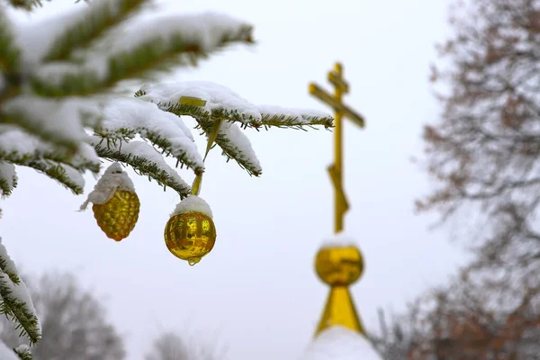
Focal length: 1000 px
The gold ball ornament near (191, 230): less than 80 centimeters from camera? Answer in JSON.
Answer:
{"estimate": false}
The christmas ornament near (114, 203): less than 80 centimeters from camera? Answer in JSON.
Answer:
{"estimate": false}
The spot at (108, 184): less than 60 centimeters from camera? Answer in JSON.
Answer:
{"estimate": false}
